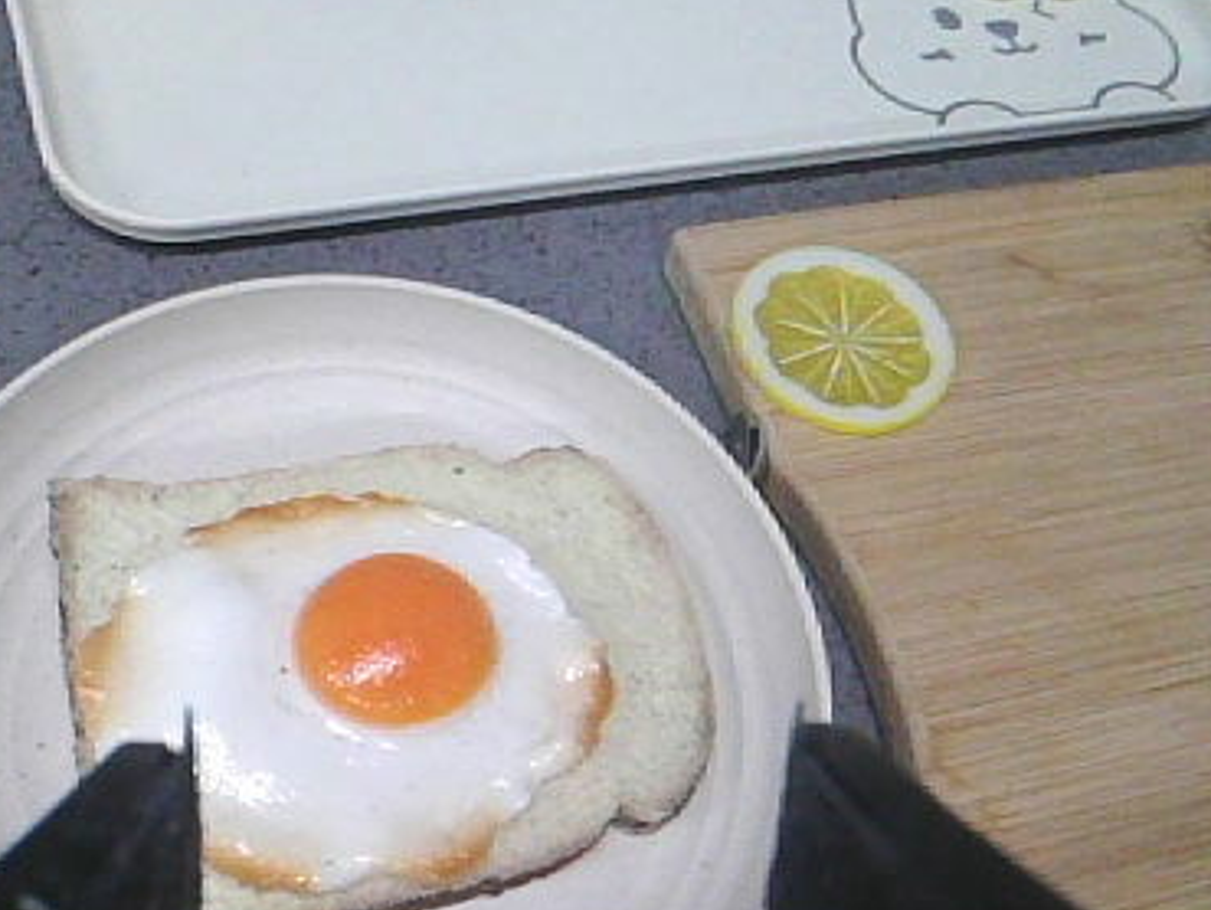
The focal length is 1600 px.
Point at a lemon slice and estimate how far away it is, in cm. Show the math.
Pixel: (846, 338)
Edge pixels: (739, 294), (946, 383)
Apparent size = √((946 - 739)² + (383 - 294)²) = 225 px
Real size ≈ 5.7 cm
Depth = focal length × real size / apparent size = 1600 × 5.7 / 225 = 40.5 cm
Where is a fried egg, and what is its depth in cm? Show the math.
Pixel: (381, 666)
Edge pixels: (187, 535), (496, 828)
Apparent size = √((496 - 187)² + (828 - 535)²) = 426 px
Real size ≈ 8.9 cm
Depth = focal length × real size / apparent size = 1600 × 8.9 / 426 = 33.4 cm
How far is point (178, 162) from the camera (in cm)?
43.2
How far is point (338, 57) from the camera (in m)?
0.47
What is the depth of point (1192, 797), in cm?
35.3
